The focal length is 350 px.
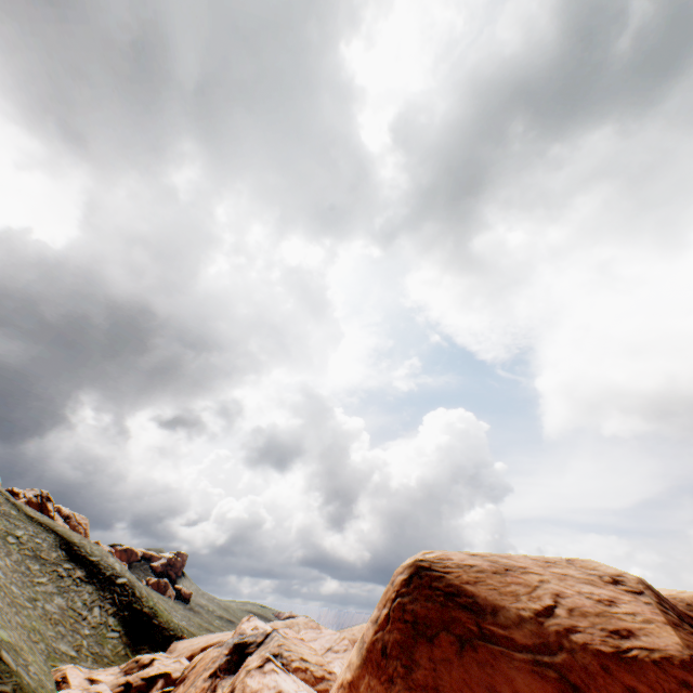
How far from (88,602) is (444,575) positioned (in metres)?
44.5

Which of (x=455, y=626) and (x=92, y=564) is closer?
(x=455, y=626)

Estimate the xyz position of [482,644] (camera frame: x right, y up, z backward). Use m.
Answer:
(3.61, -7.92, -9.20)

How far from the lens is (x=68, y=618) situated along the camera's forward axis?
109 feet

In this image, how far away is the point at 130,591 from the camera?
41.1m

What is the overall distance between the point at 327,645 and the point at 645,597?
2108cm

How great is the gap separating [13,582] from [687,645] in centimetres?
10026

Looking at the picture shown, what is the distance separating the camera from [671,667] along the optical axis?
838 cm

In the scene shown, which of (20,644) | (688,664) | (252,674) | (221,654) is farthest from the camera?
(20,644)

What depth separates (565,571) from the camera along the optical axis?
13227 mm

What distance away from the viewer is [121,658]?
33688mm

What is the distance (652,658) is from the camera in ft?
28.2

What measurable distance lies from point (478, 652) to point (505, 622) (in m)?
1.20

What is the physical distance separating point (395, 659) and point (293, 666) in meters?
11.6

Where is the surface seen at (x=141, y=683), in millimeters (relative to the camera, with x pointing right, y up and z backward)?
(-13000, -21370, -21953)

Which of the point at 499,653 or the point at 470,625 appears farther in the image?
the point at 470,625

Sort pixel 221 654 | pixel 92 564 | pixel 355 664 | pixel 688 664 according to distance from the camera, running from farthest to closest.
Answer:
pixel 92 564
pixel 221 654
pixel 355 664
pixel 688 664

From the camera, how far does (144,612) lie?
39875 millimetres

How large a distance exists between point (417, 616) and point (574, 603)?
4.76 m

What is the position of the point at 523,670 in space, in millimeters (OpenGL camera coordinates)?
(4383, -8029, -8578)

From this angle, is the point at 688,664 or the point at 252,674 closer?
the point at 688,664

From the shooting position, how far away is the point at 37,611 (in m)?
30.8

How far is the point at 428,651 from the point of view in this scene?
31.7ft
